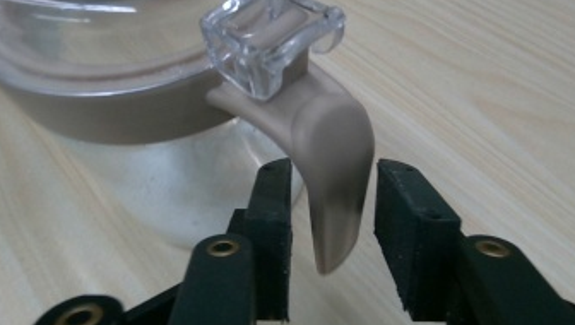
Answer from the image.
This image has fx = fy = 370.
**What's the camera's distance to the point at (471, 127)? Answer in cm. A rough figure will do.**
17

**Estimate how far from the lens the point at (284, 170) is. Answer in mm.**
98

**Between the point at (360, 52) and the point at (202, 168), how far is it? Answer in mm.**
106

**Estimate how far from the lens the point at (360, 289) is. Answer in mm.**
137

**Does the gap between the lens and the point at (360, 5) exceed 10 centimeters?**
Yes.

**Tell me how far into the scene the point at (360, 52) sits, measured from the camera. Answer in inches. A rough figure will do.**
8

